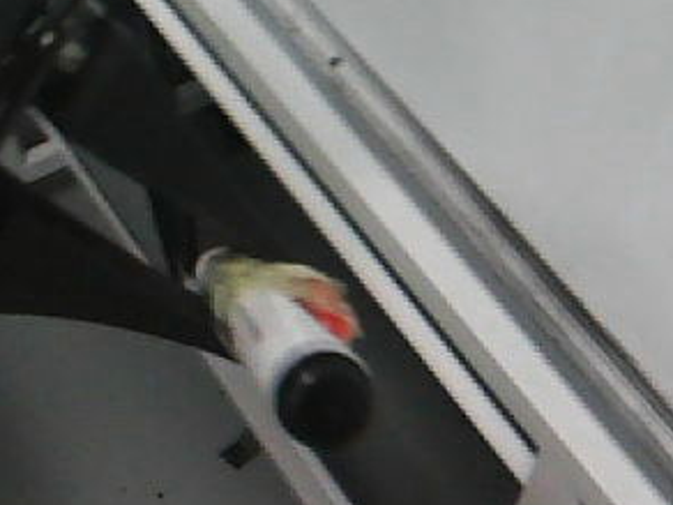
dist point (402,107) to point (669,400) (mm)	117
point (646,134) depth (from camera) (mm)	233
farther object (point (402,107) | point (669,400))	point (402,107)
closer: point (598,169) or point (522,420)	point (598,169)
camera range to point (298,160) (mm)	450
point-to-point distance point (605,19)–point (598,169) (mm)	38
